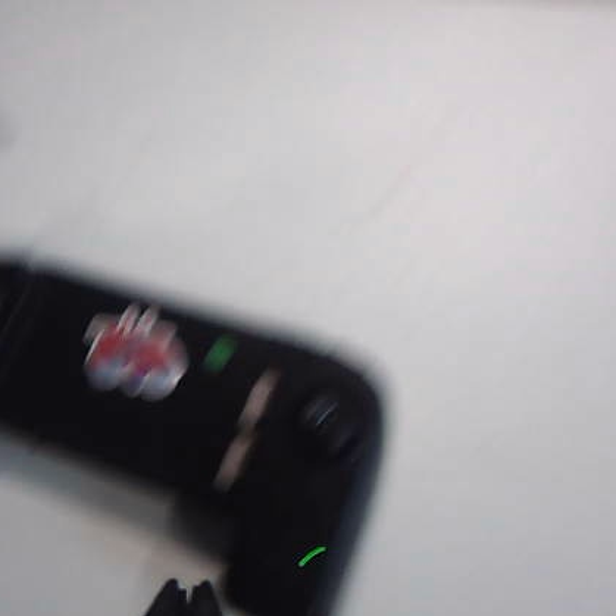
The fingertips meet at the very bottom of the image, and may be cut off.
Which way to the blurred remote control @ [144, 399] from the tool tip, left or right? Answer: left
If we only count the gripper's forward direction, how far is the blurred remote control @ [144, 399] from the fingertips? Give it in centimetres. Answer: 16.4 centimetres
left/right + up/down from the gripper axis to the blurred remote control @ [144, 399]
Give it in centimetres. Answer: 4.0 centimetres left, then 8.2 centimetres down
